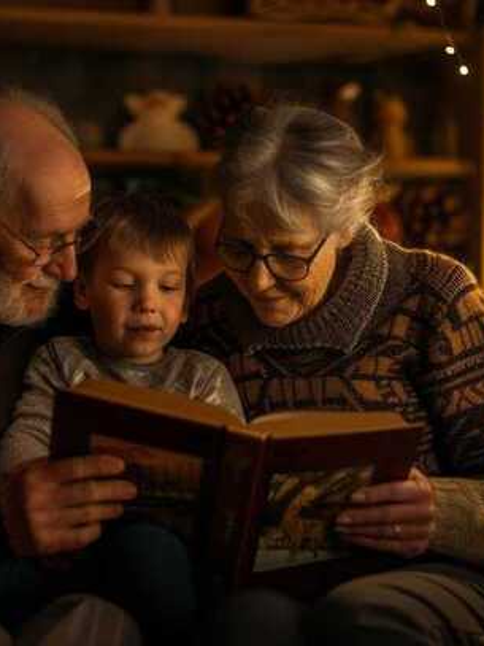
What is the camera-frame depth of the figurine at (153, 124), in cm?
348.0
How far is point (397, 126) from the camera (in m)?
3.631
